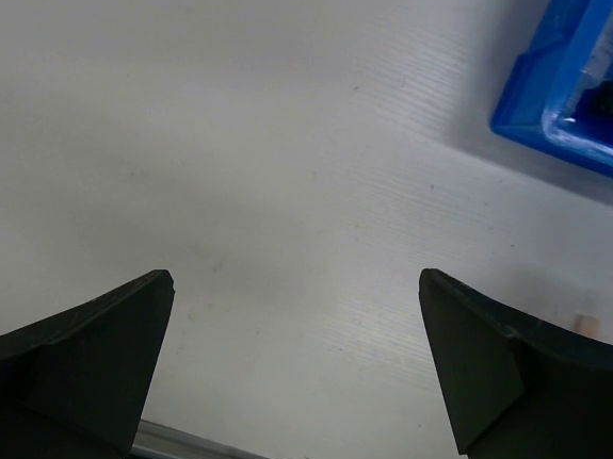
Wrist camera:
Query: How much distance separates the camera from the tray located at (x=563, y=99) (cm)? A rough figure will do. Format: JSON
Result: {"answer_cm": 22}
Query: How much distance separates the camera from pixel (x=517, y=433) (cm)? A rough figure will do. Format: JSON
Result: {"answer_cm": 8}
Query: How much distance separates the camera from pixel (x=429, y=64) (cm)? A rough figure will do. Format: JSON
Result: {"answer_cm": 30}
